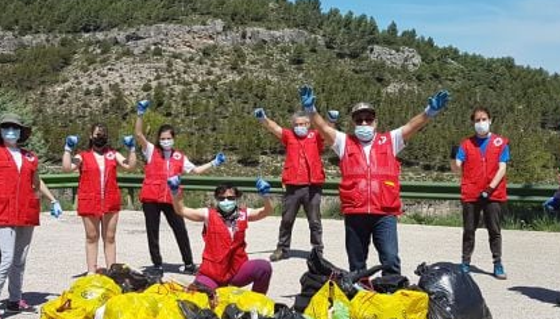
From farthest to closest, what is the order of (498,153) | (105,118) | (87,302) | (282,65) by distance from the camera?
(282,65) → (105,118) → (498,153) → (87,302)

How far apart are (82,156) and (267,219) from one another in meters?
7.29

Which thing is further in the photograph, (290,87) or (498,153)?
(290,87)

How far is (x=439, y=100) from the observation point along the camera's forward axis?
20.0ft

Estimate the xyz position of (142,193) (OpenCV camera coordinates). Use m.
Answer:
(-1.64, 0.41, 8.72)

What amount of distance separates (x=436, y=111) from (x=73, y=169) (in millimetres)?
4460

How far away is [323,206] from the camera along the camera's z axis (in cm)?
1639

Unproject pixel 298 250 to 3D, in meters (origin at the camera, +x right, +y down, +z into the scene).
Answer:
(0.28, 1.34, 10.83)

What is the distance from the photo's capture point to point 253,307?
575cm

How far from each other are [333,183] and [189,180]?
3.55 m

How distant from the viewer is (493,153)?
8.63m

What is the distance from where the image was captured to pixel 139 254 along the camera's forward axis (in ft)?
34.5

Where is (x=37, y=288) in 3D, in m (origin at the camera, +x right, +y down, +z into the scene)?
(-2.74, 1.45, 8.27)

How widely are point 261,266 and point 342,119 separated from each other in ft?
161

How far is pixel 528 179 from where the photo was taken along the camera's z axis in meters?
34.7

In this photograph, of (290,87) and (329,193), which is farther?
(290,87)

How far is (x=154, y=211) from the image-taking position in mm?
8685

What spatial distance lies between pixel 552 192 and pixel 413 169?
101ft

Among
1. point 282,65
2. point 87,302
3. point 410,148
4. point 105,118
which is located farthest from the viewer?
point 282,65

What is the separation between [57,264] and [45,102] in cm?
5667

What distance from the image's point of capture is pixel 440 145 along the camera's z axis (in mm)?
44758

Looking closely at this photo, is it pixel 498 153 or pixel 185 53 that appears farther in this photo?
pixel 185 53

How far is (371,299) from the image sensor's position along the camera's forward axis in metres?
5.45
